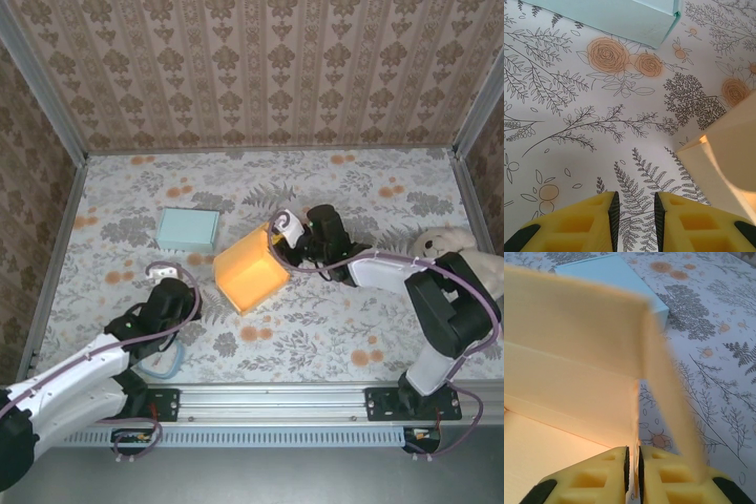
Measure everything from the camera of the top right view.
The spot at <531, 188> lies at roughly 14.2 centimetres from the camera.
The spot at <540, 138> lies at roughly 15.4 centimetres from the camera.
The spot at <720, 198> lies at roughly 15.7 centimetres from the camera.
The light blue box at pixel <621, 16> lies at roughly 18.2 centimetres from the camera.
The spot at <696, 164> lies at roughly 16.2 centimetres from the camera.
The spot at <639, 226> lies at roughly 15.4 centimetres from the camera.
